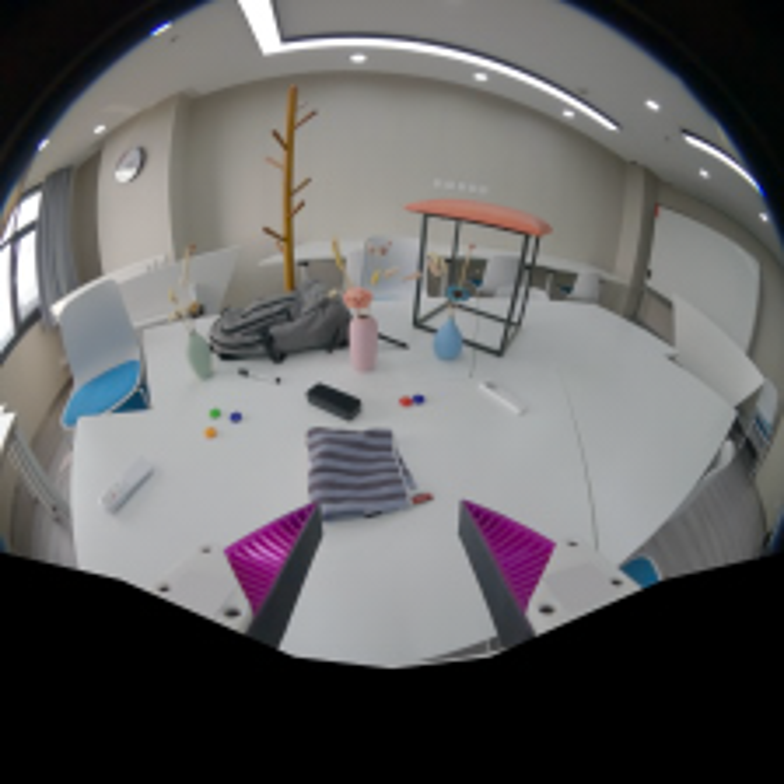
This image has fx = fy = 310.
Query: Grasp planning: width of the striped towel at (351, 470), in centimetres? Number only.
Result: 17.6
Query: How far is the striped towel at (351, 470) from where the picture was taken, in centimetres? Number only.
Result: 52.9
